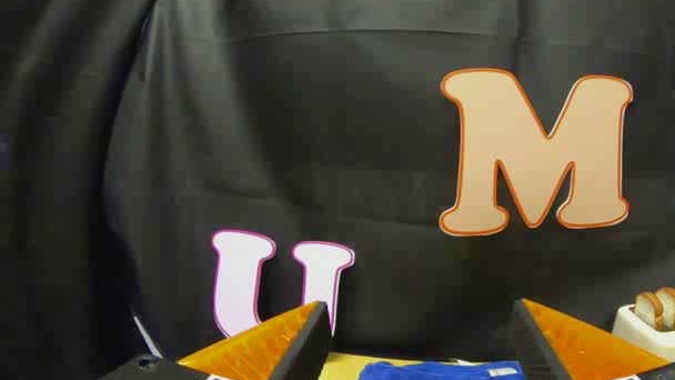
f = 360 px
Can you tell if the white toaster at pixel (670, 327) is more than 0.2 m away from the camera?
yep
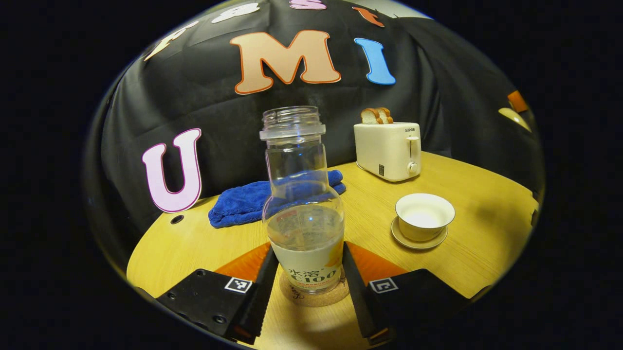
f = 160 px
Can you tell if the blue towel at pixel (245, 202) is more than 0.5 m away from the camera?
nope
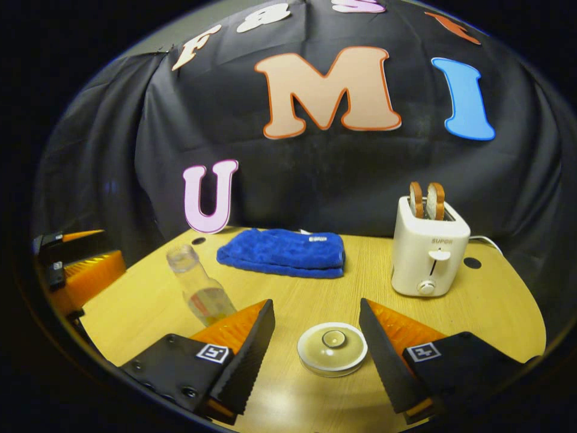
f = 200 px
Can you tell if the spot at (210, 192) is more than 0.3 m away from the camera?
yep
